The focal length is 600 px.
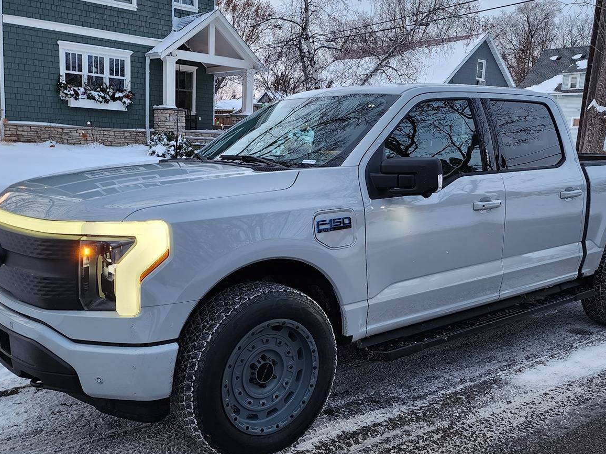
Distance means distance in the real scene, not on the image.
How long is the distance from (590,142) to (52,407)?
15.7m

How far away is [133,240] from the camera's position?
2703mm

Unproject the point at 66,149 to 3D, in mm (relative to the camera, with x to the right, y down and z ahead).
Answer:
(-6136, -2009, 15815)

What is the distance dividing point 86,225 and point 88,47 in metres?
18.4

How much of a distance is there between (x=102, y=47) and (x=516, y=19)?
5285 cm

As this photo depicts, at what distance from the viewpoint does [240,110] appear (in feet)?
79.0

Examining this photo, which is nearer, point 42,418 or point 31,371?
point 31,371

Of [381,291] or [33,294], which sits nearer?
[33,294]

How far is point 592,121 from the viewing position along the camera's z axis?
15635 mm

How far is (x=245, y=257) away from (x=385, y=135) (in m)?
1.25

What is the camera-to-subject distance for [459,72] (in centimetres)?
2975

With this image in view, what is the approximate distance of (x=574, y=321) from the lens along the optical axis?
558 centimetres

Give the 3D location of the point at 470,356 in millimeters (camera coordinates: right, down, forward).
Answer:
(1313, 1015, 4638)

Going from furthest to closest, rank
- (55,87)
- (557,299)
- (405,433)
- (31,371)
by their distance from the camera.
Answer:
(55,87) → (557,299) → (405,433) → (31,371)

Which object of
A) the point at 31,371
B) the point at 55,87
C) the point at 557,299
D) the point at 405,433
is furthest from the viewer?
the point at 55,87

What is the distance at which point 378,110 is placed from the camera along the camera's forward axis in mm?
3777

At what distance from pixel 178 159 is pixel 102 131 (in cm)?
1625

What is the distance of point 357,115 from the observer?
3.83 metres

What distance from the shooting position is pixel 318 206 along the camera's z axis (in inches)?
126

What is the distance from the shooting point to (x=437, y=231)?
3.73 meters

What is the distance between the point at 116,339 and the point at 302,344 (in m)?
0.98

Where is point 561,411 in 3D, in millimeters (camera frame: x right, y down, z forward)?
(1609, 1151, 3660)

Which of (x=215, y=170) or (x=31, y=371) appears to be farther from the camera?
(x=215, y=170)
